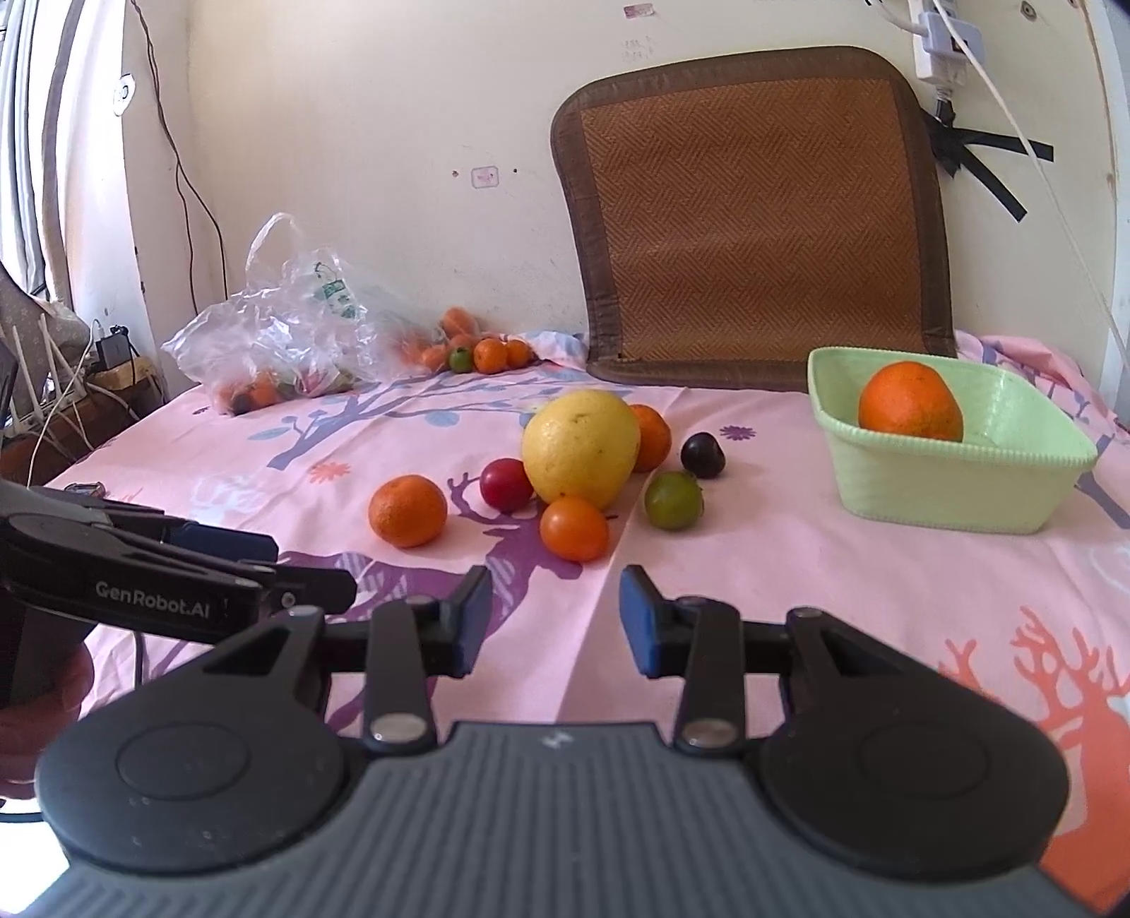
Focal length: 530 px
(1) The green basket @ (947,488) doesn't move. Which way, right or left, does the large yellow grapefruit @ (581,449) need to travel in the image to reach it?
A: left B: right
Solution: B: right
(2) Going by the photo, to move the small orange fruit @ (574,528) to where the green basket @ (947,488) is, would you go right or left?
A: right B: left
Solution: A: right
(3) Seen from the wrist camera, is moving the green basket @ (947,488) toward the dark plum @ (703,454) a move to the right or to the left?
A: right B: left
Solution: B: left
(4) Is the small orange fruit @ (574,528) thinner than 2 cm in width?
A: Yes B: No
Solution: B: No
